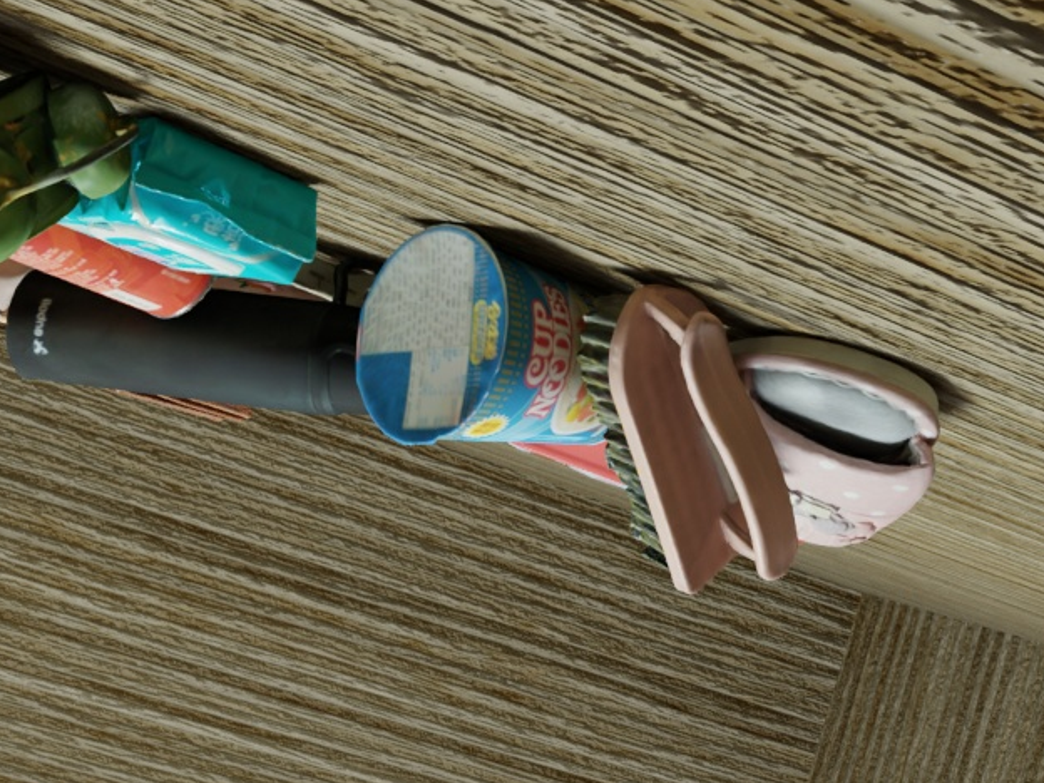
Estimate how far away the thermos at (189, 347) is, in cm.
89.1
